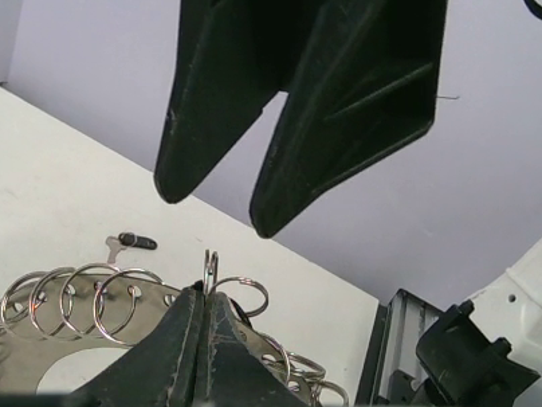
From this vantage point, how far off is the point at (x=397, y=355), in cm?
about 65.3 cm

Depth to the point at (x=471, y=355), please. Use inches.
about 17.6 in

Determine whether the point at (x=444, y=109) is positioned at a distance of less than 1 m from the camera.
yes

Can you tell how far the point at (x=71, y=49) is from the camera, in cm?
about 83.9 cm

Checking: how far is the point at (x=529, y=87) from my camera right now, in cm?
about 67.9 cm

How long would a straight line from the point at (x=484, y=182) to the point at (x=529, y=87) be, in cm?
about 12.4 cm

